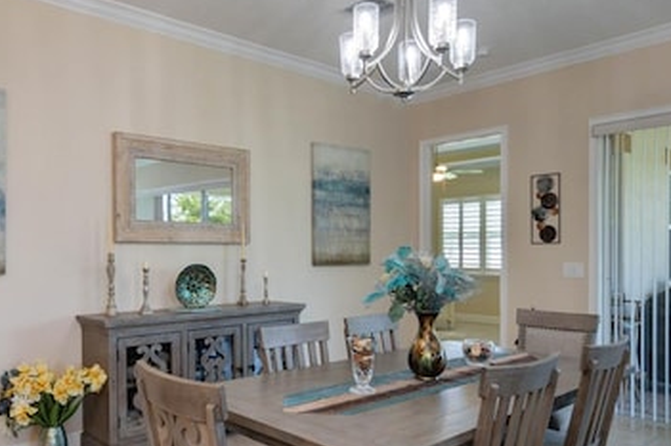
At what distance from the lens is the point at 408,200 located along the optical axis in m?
5.76

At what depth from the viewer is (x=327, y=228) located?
4.96m

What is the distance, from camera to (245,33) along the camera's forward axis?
4130 millimetres

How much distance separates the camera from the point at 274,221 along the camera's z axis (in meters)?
4.55

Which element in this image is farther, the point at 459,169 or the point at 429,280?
the point at 459,169

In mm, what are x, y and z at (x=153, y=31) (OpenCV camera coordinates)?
(-1242, -1287, 3813)

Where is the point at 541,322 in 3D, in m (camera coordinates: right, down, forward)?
(1.11, 0.56, 3.29)

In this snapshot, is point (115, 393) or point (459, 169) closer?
point (115, 393)

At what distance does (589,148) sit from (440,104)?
1412mm

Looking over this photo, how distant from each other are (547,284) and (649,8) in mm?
2061

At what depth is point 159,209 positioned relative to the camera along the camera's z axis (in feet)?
12.3

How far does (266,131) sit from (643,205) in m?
2.87

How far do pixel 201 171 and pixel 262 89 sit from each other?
914mm

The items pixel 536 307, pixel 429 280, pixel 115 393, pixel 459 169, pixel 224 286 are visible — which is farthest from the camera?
pixel 459 169

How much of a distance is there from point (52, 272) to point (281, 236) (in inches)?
74.1

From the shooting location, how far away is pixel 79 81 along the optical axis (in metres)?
3.43

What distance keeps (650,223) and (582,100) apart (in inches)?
42.2

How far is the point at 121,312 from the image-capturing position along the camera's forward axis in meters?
3.44

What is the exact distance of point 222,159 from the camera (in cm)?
416

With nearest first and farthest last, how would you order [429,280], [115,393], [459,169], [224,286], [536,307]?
[429,280]
[115,393]
[224,286]
[536,307]
[459,169]

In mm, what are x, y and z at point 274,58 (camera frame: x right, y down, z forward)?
(-509, -1284, 4569)

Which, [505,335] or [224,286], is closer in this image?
[224,286]

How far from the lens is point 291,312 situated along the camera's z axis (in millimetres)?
4037
